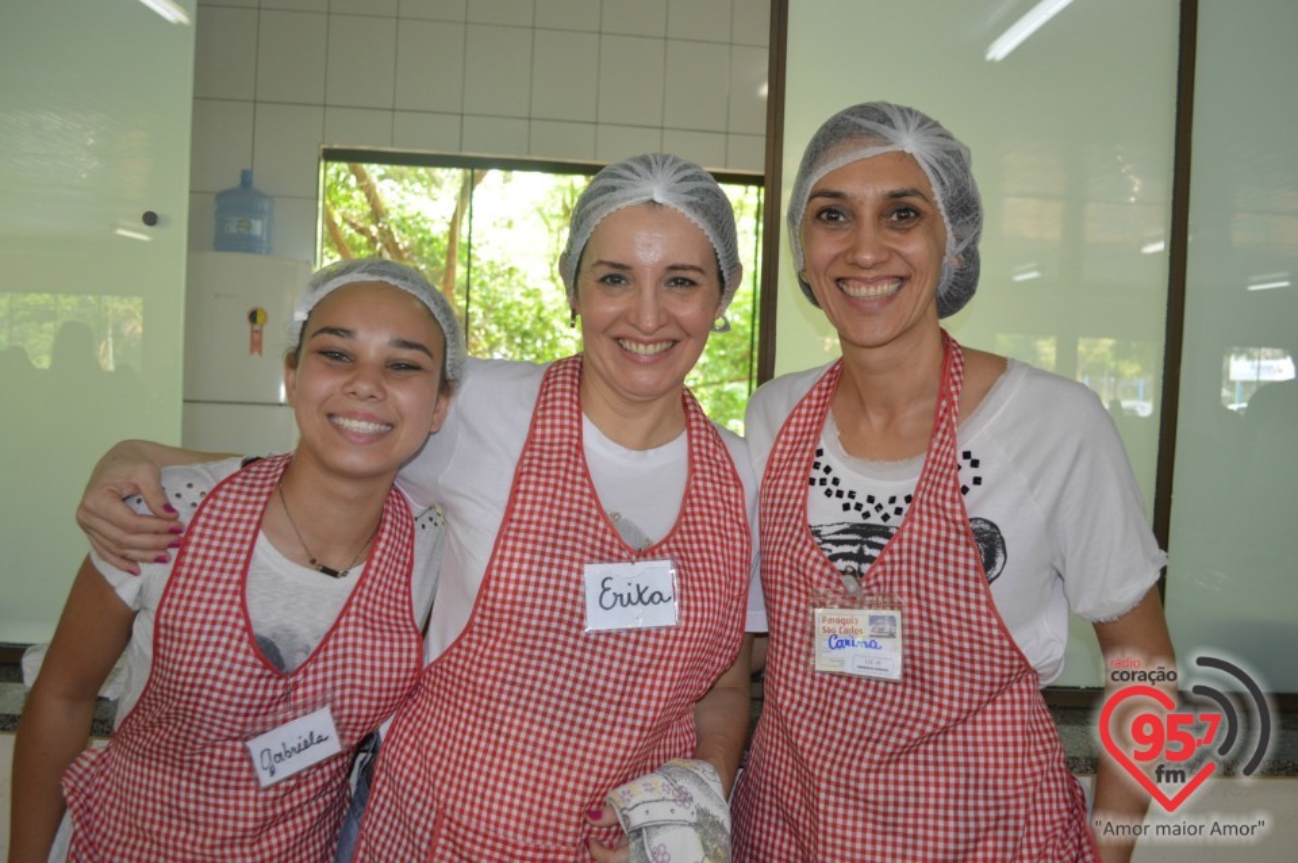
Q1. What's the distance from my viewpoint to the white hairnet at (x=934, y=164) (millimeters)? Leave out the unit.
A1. 1195

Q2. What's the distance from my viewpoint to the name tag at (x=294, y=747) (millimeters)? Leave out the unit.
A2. 1128

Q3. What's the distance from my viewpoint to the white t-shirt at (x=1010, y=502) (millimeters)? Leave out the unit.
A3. 1142

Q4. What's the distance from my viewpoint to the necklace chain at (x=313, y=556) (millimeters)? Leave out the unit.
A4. 1172

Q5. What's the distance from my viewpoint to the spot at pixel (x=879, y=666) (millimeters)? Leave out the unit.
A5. 1131

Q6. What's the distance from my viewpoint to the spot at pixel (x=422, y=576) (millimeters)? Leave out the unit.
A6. 1239

